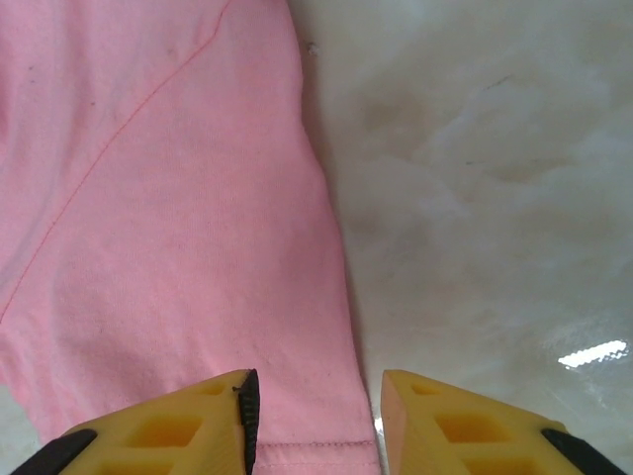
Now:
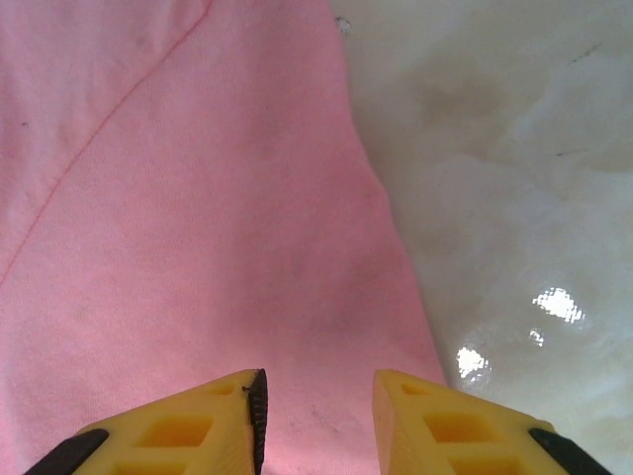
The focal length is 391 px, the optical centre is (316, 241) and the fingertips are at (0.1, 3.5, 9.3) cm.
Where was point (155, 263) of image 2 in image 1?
[161, 213]
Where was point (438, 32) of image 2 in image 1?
[384, 57]
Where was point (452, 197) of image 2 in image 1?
[379, 188]
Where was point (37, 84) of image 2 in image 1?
[104, 76]
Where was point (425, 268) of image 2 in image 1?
[351, 244]
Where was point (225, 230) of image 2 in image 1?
[210, 195]
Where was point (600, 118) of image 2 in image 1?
[505, 136]
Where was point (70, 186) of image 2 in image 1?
[114, 150]
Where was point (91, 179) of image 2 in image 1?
[127, 147]
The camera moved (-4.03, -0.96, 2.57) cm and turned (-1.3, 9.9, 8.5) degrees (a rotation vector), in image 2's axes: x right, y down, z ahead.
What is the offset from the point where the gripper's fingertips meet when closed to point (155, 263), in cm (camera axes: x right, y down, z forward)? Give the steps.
In image 1: (161, 213)
Lens distortion: small
With the camera's turn undone = (161, 213) rotated by (1.3, -9.9, -8.5) degrees = (73, 232)
Disparity in x = 73 - 155 = -82 px
Pixels from centre = 73 - 316 = -243 px
Depth = (focal length · move right - pixels from centre · move ahead) / disparity = (391 · (-4.03) - (-243) · 2.57) / (-82) = (-1575.73 - (-624.51)) / (-82) = -951.22 / (-82) = 11.6 cm
Right of the camera = (x - centre x) · depth / focal length = (155 - 316) · 11.6 / 391 = -4.8 cm
Down from the camera = (y - centre y) · depth / focal length = (263 - 241) · 11.6 / 391 = 0.7 cm
From the fingertips = (right, down, depth) - fingertips = (-4.8, 0.7, 11.6) - (0.1, 3.5, 9.3) = (-4.9, -2.8, 2.3) cm
Would closing now pinch that exact spot? no
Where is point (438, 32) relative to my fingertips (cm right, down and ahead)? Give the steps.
In image 1: (384, 57)
Lens distortion: small
With the camera's turn undone = (384, 57) rotated by (1.3, -9.9, -8.5) degrees = (288, 45)
Disparity in x = 288 - 438 = -150 px
Pixels from centre = 288 - 316 = -28 px
Depth = (focal length · move right - pixels from centre · move ahead) / disparity = (391 · (-4.03) - (-28) · 2.57) / (-150) = (-1575.73 - (-71.96)) / (-150) = -1503.77 / (-150) = 10.0 cm
Right of the camera = (x - centre x) · depth / focal length = (438 - 316) · 10.0 / 391 = 3.1 cm
Down from the camera = (y - centre y) · depth / focal length = (32 - 241) · 10.0 / 391 = -5.3 cm
From the fingertips = (right, down, depth) - fingertips = (3.1, -5.3, 10.0) - (0.1, 3.5, 9.3) = (3.0, -8.8, 0.7) cm
Would closing now pinch that exact spot? no
